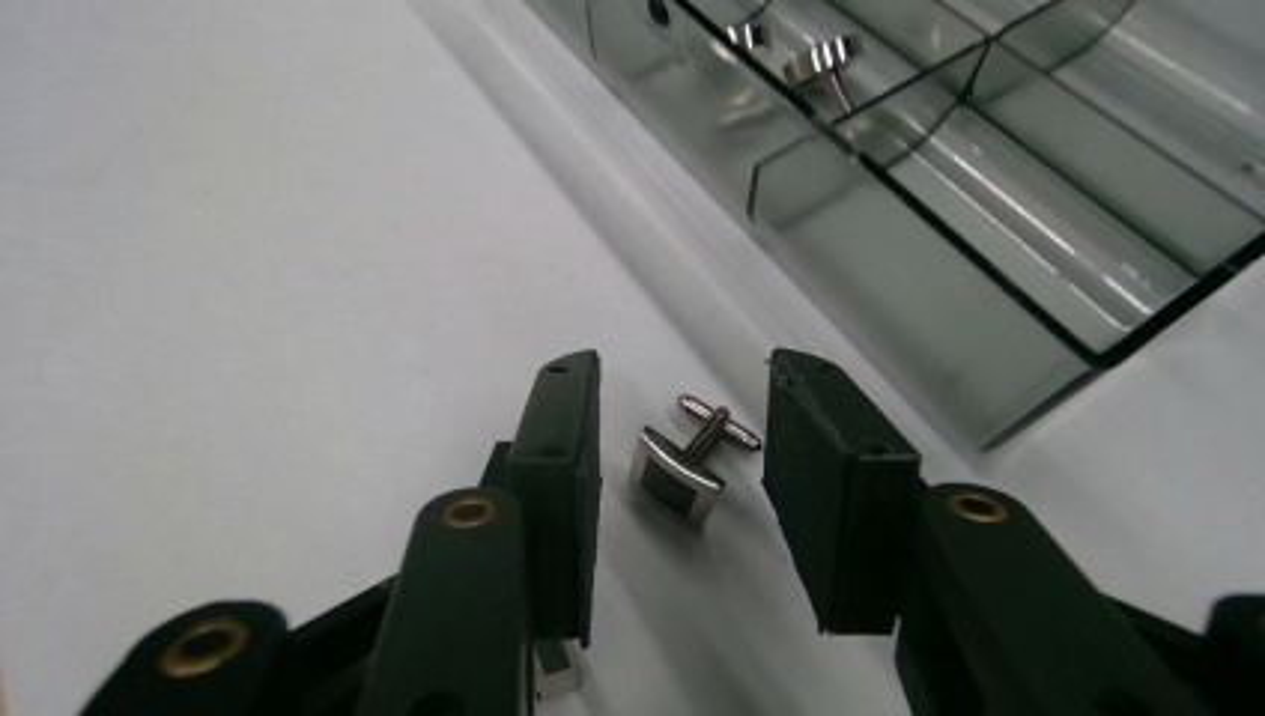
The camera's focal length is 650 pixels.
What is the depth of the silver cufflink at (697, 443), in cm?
11.8
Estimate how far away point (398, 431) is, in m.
0.12
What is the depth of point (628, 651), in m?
0.11
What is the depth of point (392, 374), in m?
0.13
